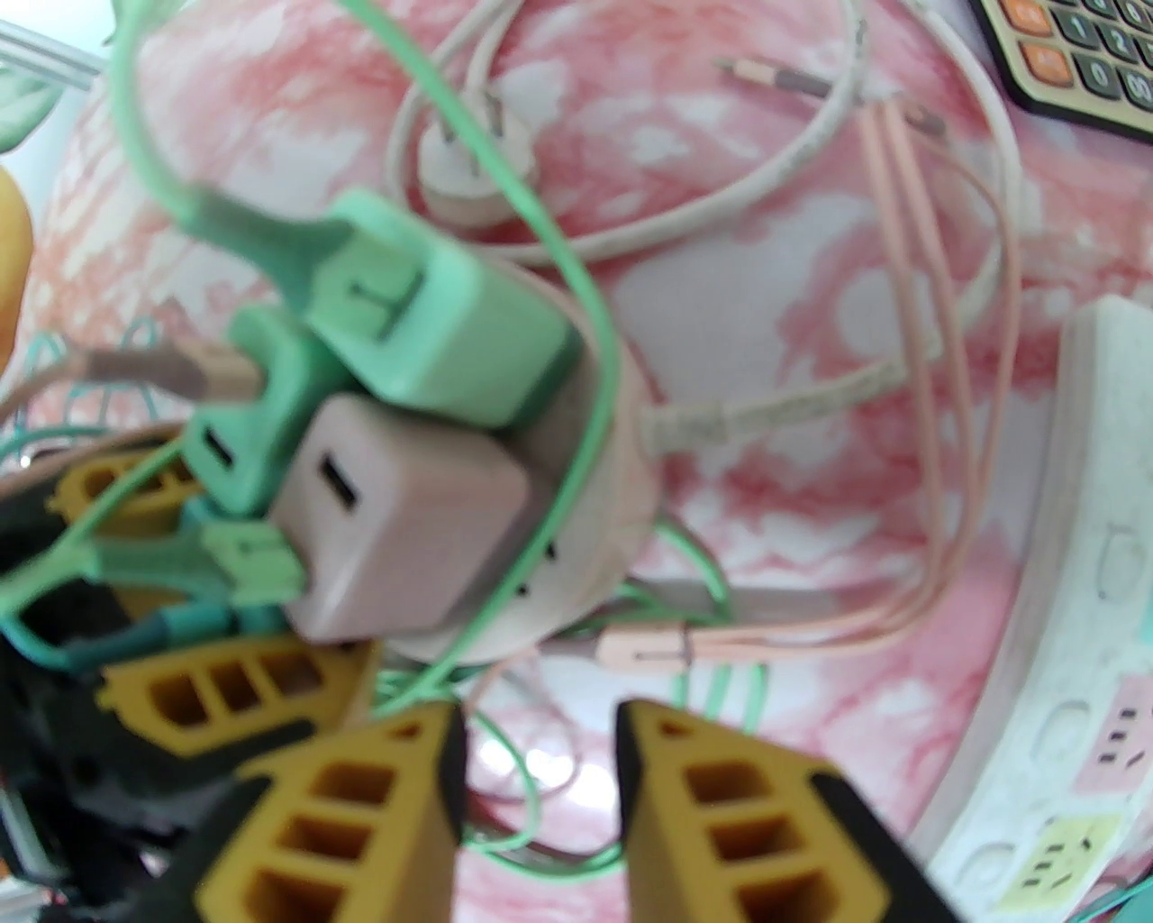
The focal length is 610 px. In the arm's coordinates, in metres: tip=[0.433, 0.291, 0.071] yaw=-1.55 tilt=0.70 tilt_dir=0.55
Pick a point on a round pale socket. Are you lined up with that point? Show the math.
Round pale socket: at (576, 577)
Spot straight below the gripper: (635, 659)
Error right in the picture ≈ -0.004 m
Error up in the picture ≈ 0.024 m
Picture right, in the arm's axes = (cos(yaw), sin(yaw)) = (cos(-1.55), sin(-1.55)) = (0.021, -1.000)
Picture up, in the arm's axes = (-sin(yaw), cos(yaw)) = (1.000, 0.021)
Move = error right × picture right + error up × picture up = -0.004 × (0.021, -1.000) + 0.024 × (1.000, 0.021) = (0.024, 0.005) m
New position = tip + move = (0.433, 0.291) + (0.024, 0.005) = (0.457, 0.296) m
Distance to move = √(0.024² + 0.005²) = 0.025 m
Lined up (within 0.02 m)? 0.025 ≥ 0.02, so no
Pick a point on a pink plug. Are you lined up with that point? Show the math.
Pink plug: at (398, 524)
Spot straight below the gripper: (635, 659)
Error right in the picture ≈ -0.019 m
Error up in the picture ≈ 0.035 m
Picture right, in the arm's axes = (cos(yaw), sin(yaw)) = (cos(-1.55), sin(-1.55)) = (0.021, -1.000)
Picture up, in the arm's axes = (-sin(yaw), cos(yaw)) = (1.000, 0.021)
Move = error right × picture right + error up × picture up = -0.019 × (0.021, -1.000) + 0.035 × (1.000, 0.021) = (0.035, 0.020) m
New position = tip + move = (0.433, 0.291) + (0.035, 0.020) = (0.468, 0.311) m
Distance to move = √(0.035² + 0.020²) = 0.040 m
Lined up (within 0.02 m)? 0.040 ≥ 0.02, so no
